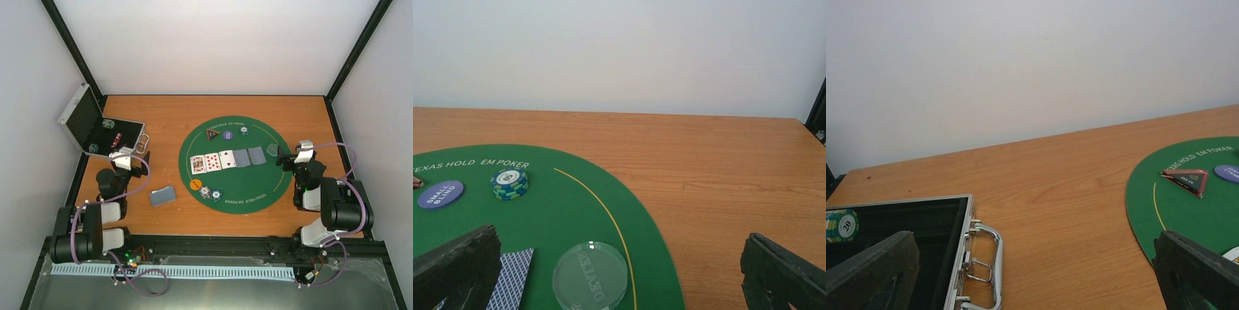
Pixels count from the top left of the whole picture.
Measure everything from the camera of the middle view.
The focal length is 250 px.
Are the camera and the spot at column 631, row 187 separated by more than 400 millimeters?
no
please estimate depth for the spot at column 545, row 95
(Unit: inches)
About 19.7 inches.
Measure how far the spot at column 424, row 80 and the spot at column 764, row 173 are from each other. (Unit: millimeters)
approx 646 millimeters
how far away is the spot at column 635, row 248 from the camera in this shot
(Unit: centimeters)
22.8 centimeters or so.
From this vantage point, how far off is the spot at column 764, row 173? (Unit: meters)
About 0.313 meters from the camera.
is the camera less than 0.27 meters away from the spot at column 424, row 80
no
